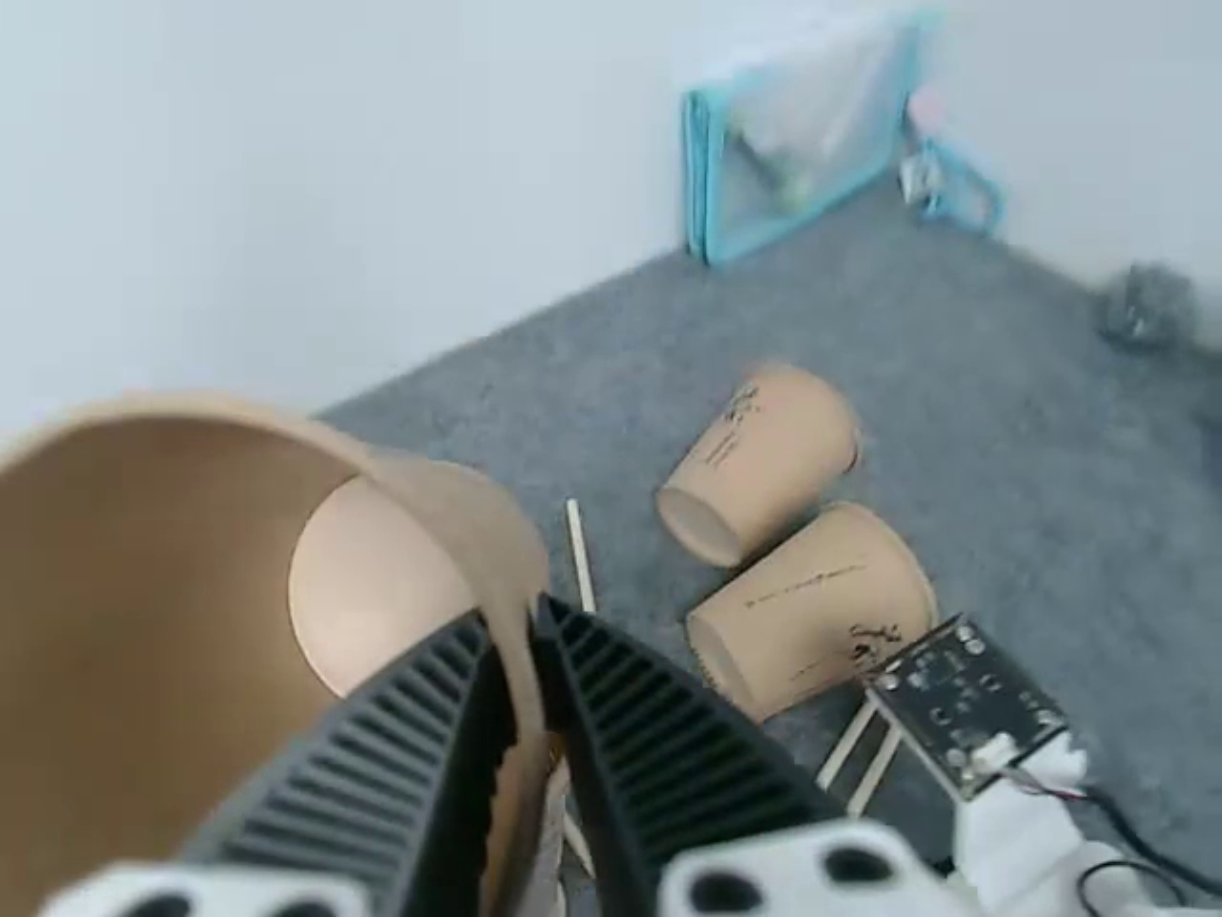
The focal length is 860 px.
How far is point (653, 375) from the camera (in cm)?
47.4
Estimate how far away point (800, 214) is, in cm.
59.5
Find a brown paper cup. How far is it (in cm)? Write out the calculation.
Pixel: (783, 440)
Opposite edges: (680, 541), (832, 388)
Size in the image = √((832 - 680)² + (541 - 388)²) = 216 px
Physical size ≈ 10.0 cm
Distance from the camera = focal length · physical size / size in the image = 860 · 10.0 / 216 = 39.8 cm
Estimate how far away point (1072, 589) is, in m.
0.392
